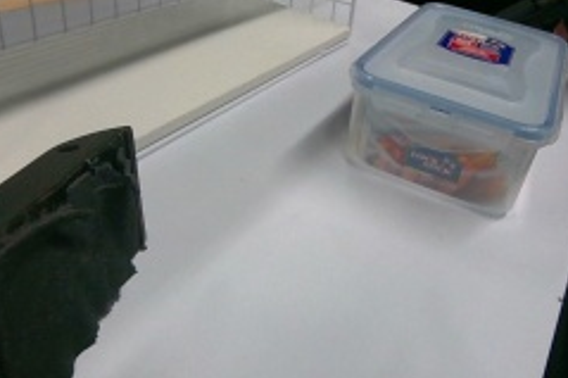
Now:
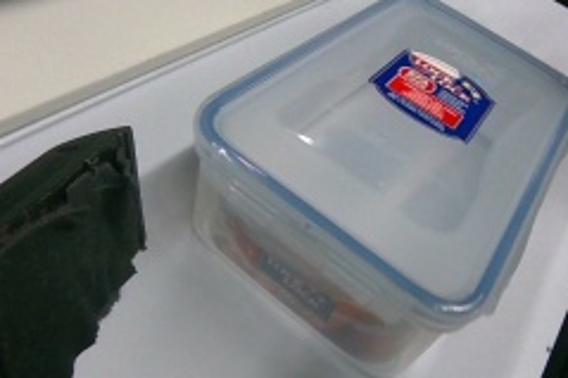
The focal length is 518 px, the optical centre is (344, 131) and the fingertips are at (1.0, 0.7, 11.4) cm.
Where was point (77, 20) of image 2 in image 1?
[105, 100]
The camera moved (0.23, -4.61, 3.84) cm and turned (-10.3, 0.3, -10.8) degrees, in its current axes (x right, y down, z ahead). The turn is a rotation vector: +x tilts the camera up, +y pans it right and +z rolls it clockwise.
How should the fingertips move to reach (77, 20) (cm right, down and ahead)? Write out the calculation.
Same point in image 1: (105, 100)
Lens distortion: small
With the camera's turn undone = (105, 100) rotated by (10.3, -0.3, 10.8) degrees = (113, -42)
Disparity in y = -42 - 20 = -62 px
Pixels from centre = -42 - 131 = -173 px
Depth = (focal length · move down - pixels from centre · move ahead) / disparity = (518 · (-4.61) - (-173) · 3.84) / (-62) = (-2387.98 - (-664.32)) / (-62) = -1723.66 / (-62) = 27.8 cm
Right of the camera = (x - centre x) · depth / focal length = (77 - 344) · 27.8 / 518 = -14.3 cm
Down from the camera = (y - centre y) · depth / focal length = (20 - 131) · 27.8 / 518 = -6.0 cm
From the fingertips = (right, down, depth) - fingertips = (-14.3, -6.0, 27.8) - (1.0, 0.7, 11.4) = (-15.3, -6.7, 16.4) cm
If I closed now, would that point be between the fingertips? no
